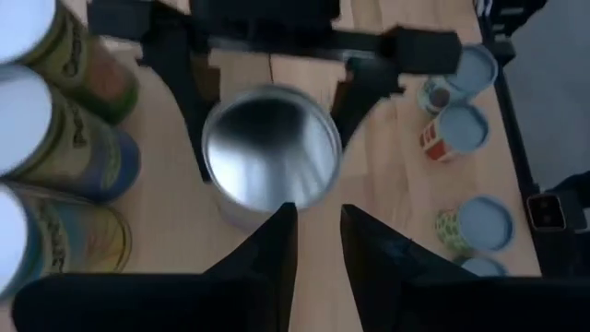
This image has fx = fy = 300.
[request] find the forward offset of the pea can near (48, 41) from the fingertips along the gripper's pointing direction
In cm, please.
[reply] 9.6 cm
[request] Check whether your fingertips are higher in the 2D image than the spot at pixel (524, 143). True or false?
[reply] false
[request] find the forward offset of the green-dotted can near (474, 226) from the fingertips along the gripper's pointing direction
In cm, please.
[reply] 19.7 cm
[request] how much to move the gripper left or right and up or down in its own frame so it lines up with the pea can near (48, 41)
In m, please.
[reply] left by 0.160 m, up by 0.066 m
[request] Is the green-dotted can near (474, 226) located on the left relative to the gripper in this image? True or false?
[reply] false
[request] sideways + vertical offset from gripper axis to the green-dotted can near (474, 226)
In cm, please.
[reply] right by 19.0 cm, down by 12.1 cm
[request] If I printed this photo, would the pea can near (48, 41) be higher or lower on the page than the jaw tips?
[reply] higher
